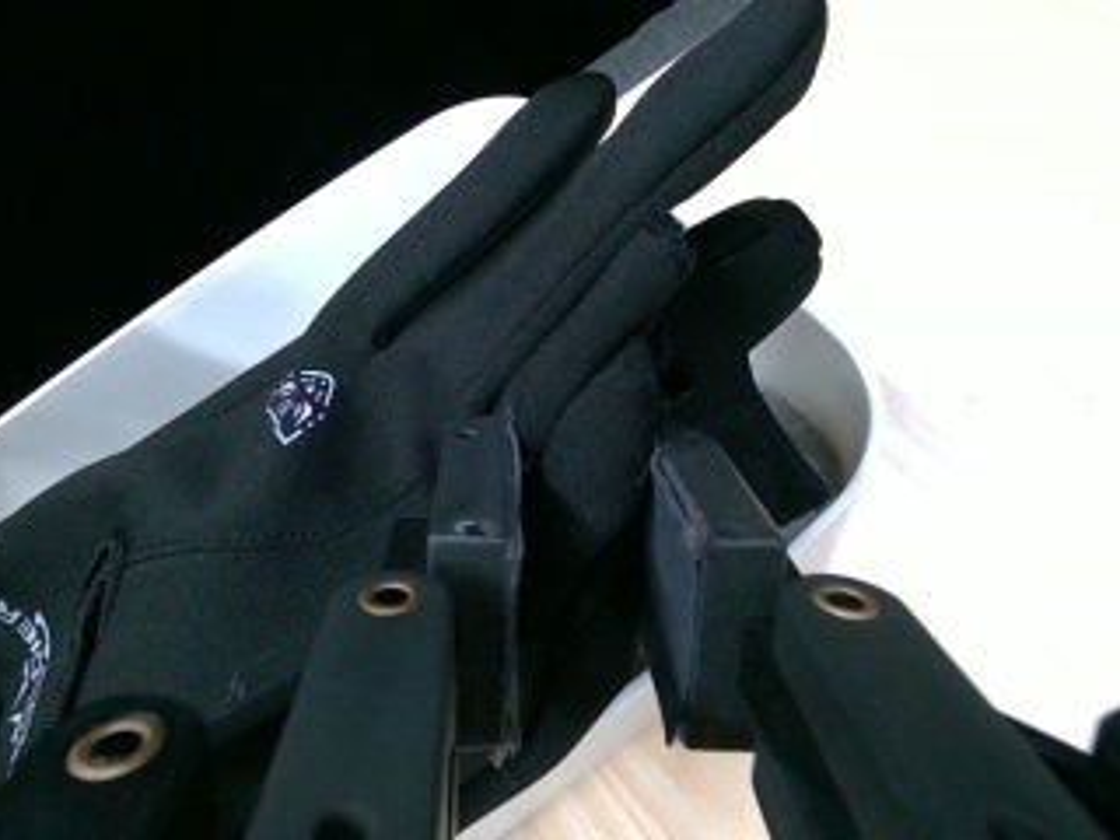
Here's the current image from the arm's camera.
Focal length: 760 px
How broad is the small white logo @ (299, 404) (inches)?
Probably around 0.5in.
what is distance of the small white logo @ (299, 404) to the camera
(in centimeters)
It's roughly 12.5cm from the lens.
